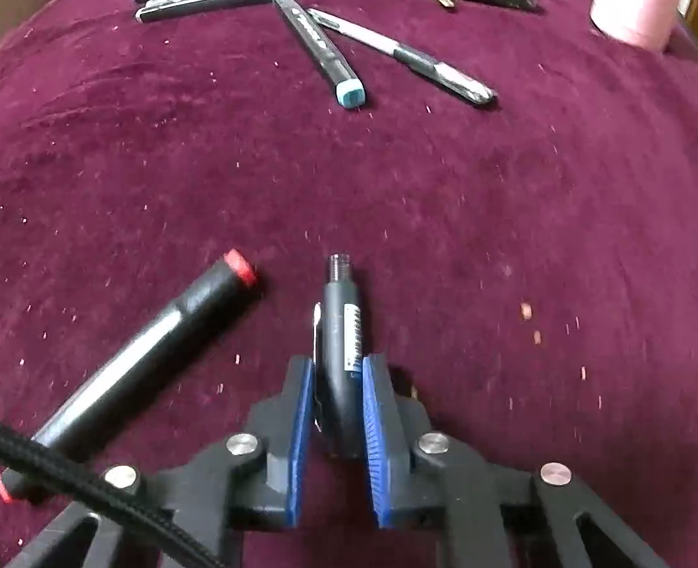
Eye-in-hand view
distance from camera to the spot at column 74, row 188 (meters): 0.20
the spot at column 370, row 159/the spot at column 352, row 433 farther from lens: spot at column 370, row 159
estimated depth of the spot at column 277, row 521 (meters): 0.07
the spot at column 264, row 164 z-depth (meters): 0.19
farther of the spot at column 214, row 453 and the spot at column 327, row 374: spot at column 327, row 374
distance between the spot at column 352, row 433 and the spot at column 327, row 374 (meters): 0.02
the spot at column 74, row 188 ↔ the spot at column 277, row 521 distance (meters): 0.23
